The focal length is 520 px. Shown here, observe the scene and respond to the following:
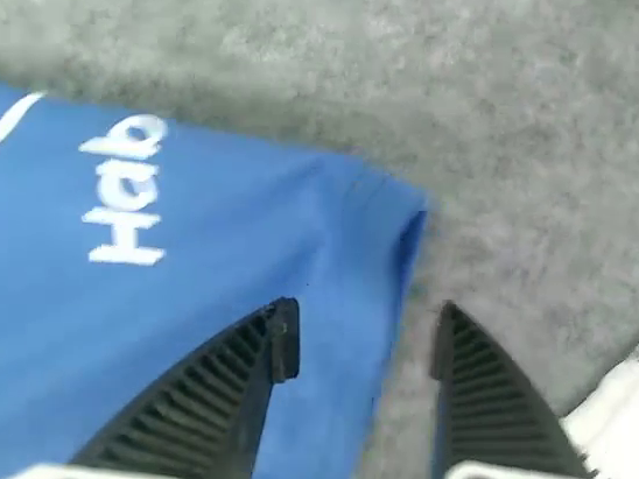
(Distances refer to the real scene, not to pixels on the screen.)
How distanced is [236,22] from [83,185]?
6.8 cm

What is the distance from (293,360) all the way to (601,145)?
0.127 meters

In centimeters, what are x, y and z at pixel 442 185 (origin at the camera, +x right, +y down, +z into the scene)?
(4.2, -1.8, 17.8)

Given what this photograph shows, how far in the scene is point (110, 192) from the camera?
0.164m

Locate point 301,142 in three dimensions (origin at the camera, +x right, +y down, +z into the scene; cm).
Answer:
(-0.6, -3.2, 17.3)

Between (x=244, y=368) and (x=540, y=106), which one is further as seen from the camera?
(x=540, y=106)

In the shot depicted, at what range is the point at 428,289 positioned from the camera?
19.0 cm

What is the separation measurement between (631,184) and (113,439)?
176 mm

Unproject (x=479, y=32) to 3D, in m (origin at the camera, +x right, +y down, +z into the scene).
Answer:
(0.050, -0.065, 0.163)

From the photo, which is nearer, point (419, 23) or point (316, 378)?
point (419, 23)

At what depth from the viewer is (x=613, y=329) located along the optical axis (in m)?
0.196

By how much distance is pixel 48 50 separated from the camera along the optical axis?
0.163m

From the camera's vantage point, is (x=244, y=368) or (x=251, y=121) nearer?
(x=244, y=368)

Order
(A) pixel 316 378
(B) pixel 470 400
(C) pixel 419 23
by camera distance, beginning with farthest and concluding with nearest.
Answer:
(A) pixel 316 378 > (C) pixel 419 23 > (B) pixel 470 400

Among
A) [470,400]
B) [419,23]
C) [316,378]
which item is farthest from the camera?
[316,378]

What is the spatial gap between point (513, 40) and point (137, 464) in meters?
0.155

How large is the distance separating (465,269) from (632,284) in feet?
0.205

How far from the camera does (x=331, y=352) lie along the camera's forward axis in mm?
190

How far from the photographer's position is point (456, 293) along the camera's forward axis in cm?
19.0

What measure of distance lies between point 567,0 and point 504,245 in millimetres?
81

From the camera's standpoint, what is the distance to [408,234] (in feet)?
0.589

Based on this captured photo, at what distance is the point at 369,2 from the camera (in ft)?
0.526

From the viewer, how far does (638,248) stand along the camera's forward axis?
0.186 metres
